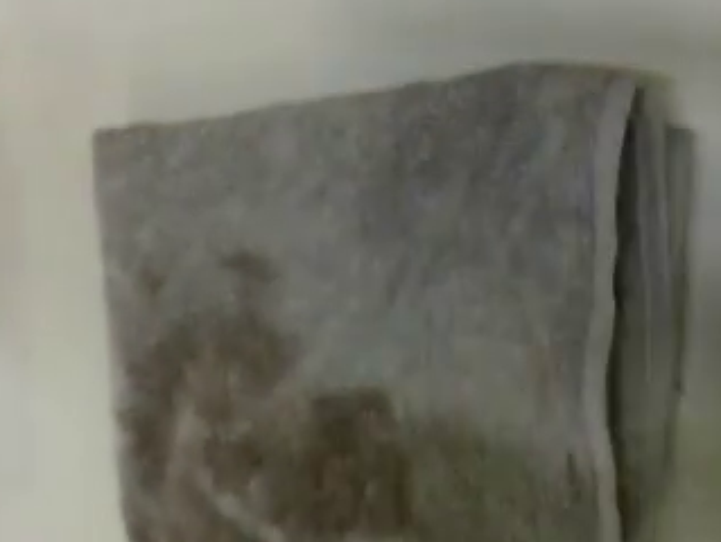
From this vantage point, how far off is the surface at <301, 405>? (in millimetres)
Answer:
Around 213 mm.
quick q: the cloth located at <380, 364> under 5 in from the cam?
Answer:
No.
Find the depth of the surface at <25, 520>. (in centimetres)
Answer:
Around 28.2 cm.
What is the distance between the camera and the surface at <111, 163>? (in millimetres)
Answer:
Around 223 mm.
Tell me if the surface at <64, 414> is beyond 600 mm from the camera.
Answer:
No.
